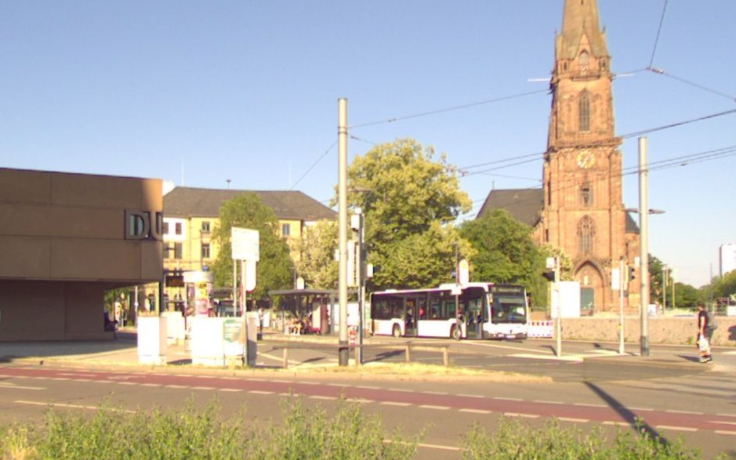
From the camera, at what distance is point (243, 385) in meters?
15.6

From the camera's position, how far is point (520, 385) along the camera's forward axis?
54.3 feet

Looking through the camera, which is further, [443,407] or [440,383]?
[440,383]

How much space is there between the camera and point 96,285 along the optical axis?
35.9 metres

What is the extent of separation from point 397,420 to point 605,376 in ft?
36.1

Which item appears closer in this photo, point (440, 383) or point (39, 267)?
point (440, 383)

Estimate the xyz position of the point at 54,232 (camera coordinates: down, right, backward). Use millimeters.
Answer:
(54, -13926, -33541)

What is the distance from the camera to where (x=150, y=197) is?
35813mm

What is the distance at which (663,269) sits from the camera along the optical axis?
5315 cm

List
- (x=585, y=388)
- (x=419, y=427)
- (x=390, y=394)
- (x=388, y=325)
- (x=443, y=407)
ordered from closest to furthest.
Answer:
(x=419, y=427), (x=443, y=407), (x=390, y=394), (x=585, y=388), (x=388, y=325)

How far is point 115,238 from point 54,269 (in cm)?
308

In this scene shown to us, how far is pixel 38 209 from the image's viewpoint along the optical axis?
3332cm

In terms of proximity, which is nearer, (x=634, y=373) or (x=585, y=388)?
(x=585, y=388)

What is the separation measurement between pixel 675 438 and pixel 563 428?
1368 millimetres

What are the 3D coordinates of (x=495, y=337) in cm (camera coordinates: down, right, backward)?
(507, 607, -3826)

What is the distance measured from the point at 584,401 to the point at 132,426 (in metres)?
7.71

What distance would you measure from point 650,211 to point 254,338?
14.6 m

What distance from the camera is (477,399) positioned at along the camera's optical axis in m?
13.9

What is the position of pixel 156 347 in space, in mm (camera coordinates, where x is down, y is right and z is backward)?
(3186, -5980, -21361)

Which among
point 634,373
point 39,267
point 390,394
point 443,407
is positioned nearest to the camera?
point 443,407

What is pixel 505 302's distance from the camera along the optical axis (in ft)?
128

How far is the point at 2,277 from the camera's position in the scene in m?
32.3

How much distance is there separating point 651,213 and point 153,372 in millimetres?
17405
